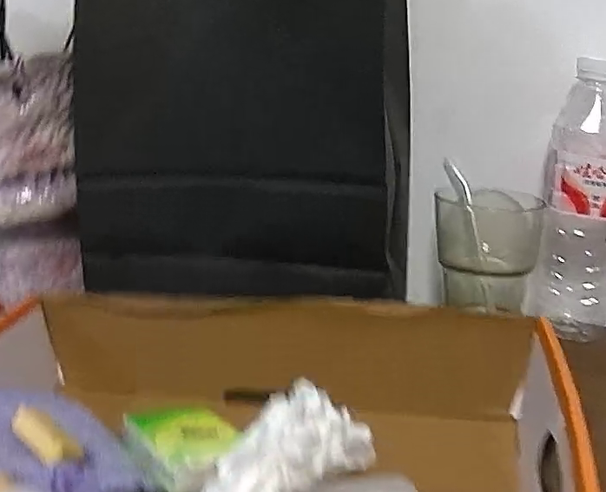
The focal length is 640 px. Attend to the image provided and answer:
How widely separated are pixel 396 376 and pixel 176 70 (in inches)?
10.90

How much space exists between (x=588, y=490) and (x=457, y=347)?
16.8cm

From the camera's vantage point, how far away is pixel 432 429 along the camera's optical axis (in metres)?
0.371

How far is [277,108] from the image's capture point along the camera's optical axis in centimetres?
45.3

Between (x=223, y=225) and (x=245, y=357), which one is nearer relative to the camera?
(x=245, y=357)

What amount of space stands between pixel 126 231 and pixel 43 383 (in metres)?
0.146

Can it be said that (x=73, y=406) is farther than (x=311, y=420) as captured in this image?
Yes

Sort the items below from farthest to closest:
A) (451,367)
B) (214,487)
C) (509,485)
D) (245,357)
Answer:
1. (245,357)
2. (451,367)
3. (509,485)
4. (214,487)

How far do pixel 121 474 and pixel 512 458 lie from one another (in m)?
0.216

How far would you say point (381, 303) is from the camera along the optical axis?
376mm

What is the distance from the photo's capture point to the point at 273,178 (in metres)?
0.468

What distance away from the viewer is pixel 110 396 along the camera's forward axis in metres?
0.427

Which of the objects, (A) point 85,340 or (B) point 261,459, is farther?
(A) point 85,340

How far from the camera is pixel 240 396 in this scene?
409mm

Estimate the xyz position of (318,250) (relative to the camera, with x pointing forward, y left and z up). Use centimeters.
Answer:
(46.9, -1.1, -0.3)

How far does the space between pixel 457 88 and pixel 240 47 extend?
7.20 inches

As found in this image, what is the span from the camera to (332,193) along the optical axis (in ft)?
1.490

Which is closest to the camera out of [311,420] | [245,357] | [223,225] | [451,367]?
[311,420]

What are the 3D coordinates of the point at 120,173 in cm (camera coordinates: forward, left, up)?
(50.5, 14.4, 6.3)

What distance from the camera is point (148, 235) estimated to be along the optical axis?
1.676ft

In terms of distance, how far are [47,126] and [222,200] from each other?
0.185m

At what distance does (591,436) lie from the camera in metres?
0.361

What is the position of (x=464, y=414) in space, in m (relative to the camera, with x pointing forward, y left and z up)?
(0.380, -0.100, -0.101)
